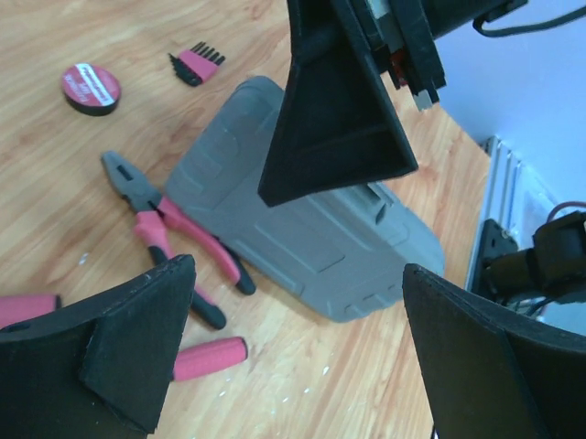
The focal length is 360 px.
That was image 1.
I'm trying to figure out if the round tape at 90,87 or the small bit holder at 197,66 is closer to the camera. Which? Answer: The round tape
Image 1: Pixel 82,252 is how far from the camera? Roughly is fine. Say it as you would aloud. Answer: Twenty-six centimetres
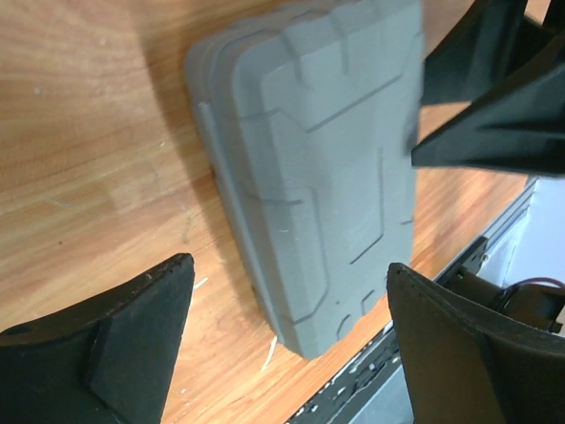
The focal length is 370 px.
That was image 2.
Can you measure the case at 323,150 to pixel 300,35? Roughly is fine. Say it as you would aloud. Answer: Five centimetres
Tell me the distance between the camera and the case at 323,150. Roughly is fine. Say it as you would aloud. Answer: Sixteen centimetres
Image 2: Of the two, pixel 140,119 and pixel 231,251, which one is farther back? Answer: Pixel 231,251
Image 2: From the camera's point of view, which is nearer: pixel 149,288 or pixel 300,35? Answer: Pixel 149,288
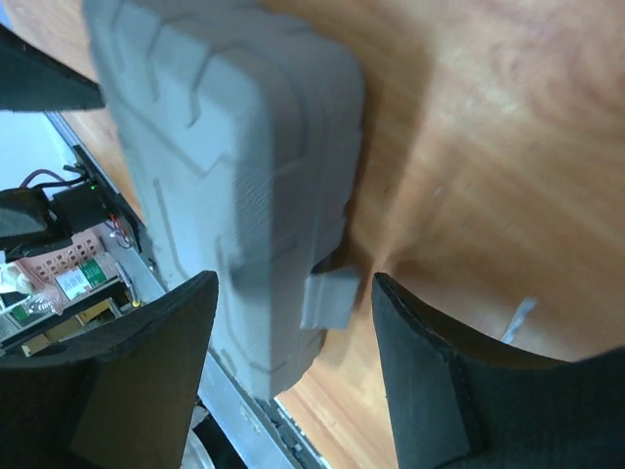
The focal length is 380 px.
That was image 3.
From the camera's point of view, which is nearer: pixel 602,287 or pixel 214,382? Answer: Pixel 602,287
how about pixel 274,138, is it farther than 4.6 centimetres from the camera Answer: Yep
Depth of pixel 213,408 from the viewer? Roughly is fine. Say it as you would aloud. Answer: Seventy-seven centimetres
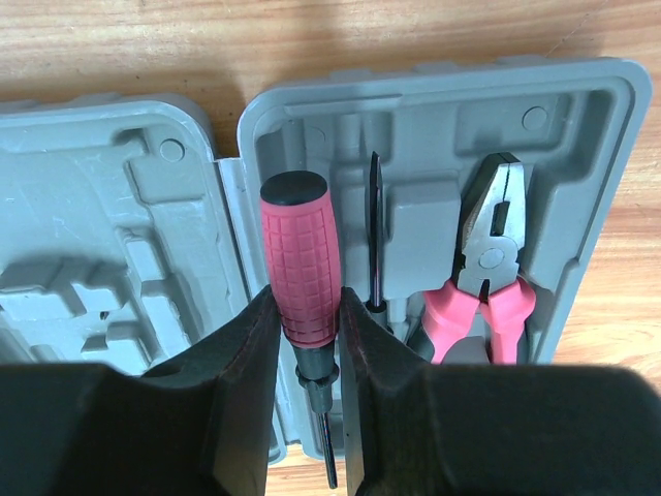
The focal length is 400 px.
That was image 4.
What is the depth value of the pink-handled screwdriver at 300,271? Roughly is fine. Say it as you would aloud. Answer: Eleven centimetres
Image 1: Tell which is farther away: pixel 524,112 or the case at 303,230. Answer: Pixel 524,112
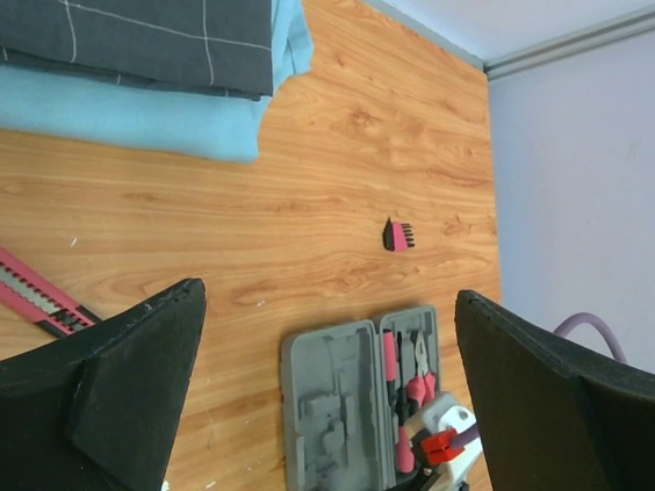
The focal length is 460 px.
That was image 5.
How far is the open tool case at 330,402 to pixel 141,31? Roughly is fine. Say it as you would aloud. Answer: Thirty-five centimetres
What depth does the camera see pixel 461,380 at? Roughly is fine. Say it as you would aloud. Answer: Sixty-seven centimetres
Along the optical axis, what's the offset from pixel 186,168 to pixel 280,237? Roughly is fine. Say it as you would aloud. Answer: Seven centimetres
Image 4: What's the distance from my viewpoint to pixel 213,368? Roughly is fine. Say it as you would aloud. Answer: Eight centimetres
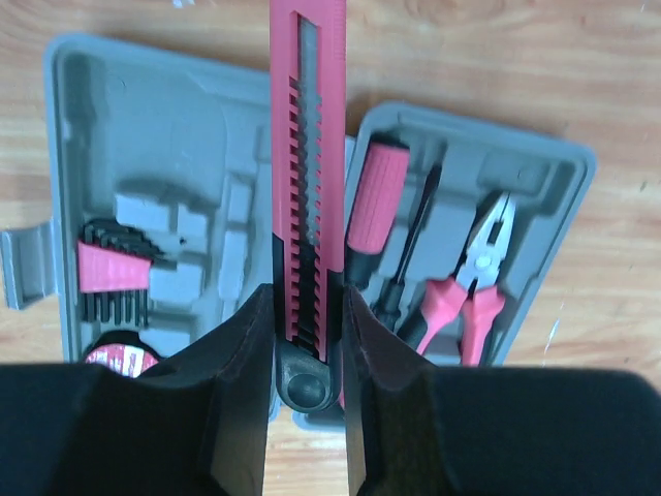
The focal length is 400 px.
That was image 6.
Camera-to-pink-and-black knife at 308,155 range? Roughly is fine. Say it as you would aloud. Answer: Thirteen centimetres
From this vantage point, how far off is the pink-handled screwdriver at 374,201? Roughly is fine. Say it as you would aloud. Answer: Nineteen centimetres
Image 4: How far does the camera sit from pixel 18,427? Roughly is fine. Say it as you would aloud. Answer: Three centimetres
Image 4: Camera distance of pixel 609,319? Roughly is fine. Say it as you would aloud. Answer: Twenty-one centimetres
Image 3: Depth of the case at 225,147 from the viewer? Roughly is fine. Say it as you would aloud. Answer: Ten centimetres
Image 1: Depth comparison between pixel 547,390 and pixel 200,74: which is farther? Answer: Pixel 200,74
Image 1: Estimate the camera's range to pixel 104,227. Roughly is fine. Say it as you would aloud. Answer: Twenty-seven centimetres
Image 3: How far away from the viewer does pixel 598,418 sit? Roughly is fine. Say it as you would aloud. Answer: Four centimetres
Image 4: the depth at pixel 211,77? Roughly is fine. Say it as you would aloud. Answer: Thirteen centimetres
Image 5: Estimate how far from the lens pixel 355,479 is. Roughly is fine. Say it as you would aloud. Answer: Forty-eight centimetres
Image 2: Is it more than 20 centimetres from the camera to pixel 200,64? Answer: Nope
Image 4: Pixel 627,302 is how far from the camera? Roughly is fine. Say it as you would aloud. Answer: Twenty centimetres
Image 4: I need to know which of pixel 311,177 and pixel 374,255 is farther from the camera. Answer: Pixel 374,255
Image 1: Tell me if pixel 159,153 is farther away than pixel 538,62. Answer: Nope
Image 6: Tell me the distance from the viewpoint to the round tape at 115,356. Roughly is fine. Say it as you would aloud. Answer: Twenty-two centimetres
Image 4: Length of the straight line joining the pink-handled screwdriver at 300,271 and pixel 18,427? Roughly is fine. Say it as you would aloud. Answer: Nine centimetres
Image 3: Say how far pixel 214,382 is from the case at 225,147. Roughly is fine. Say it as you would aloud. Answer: Fifty-nine centimetres
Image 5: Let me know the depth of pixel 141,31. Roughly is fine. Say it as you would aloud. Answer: Thirty centimetres
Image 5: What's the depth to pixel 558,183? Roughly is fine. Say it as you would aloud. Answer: Seventy-eight centimetres
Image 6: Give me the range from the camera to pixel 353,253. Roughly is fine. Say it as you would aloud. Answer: Twenty-one centimetres
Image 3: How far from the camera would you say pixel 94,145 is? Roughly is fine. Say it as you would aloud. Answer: Fifty centimetres
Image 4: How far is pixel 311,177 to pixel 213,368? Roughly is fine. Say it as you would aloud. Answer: Six centimetres
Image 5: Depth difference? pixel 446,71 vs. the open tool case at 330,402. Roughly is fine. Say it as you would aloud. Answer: Twenty-five centimetres
